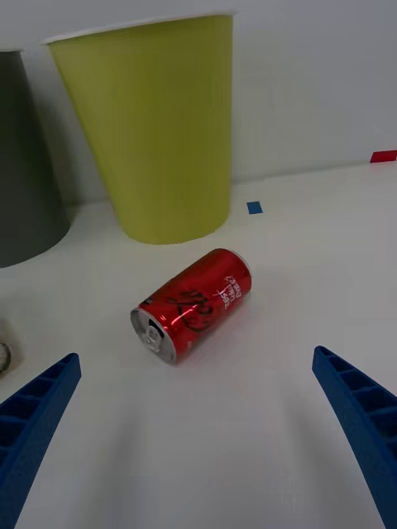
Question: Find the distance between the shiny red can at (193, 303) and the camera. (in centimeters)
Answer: 25 cm

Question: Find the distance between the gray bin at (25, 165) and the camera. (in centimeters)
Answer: 39 cm

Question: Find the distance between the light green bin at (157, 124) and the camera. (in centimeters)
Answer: 33 cm

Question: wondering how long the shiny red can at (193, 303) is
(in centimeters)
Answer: 11 cm

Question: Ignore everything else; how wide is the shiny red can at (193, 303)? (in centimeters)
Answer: 6 cm

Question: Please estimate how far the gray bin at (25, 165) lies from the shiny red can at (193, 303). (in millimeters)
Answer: 290 mm

